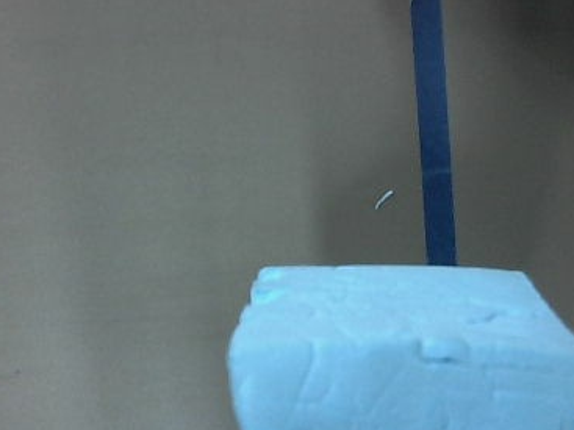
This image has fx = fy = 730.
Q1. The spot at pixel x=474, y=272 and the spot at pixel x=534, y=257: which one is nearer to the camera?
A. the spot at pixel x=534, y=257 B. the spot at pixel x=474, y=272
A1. B.

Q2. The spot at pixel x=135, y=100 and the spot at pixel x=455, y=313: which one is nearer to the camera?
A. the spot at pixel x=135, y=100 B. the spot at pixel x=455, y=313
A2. B.

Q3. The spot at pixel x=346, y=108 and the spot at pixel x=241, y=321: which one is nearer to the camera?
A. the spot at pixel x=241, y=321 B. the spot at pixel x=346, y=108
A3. A.

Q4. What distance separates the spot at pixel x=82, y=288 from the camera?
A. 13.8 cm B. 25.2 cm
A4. B.

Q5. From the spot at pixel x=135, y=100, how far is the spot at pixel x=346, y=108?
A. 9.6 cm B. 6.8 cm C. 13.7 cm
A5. B.

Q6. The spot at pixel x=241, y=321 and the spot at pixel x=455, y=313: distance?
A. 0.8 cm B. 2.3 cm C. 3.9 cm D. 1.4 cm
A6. C.

